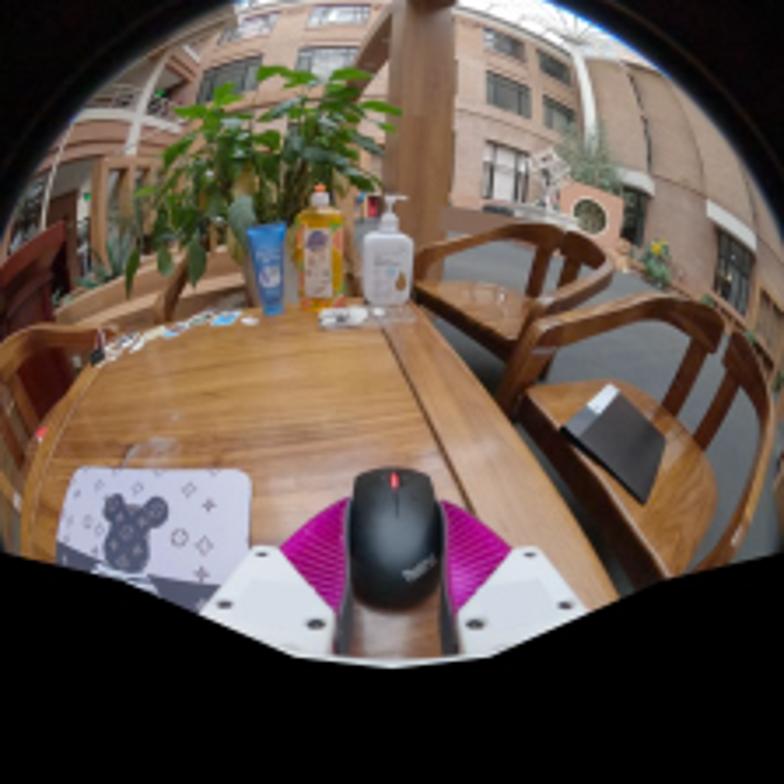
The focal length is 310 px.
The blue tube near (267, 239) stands 16 cm high.
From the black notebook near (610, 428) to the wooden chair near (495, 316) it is 57 cm.
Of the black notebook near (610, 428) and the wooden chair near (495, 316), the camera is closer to the black notebook.
